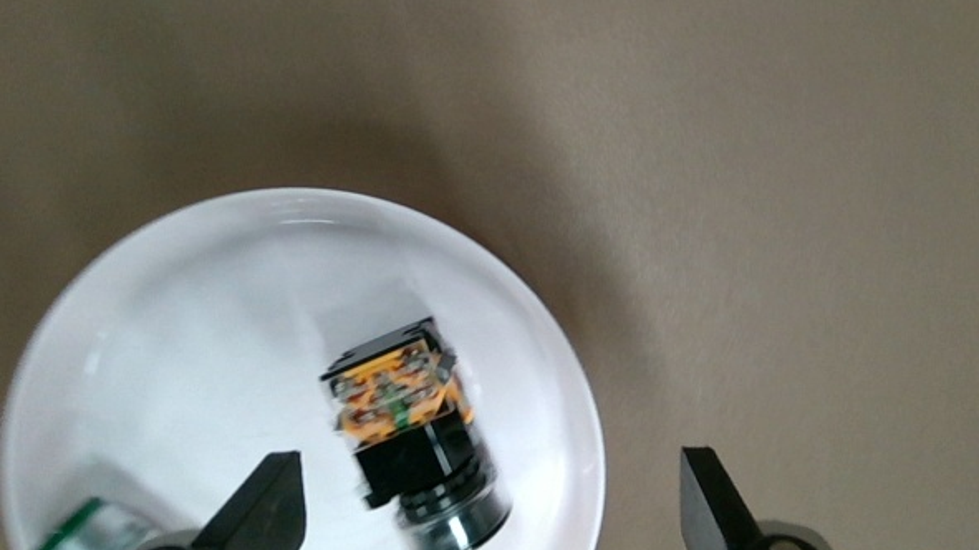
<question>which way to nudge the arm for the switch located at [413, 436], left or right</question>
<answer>left</answer>
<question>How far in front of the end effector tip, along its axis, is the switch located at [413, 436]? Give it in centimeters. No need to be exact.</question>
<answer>2 centimeters</answer>
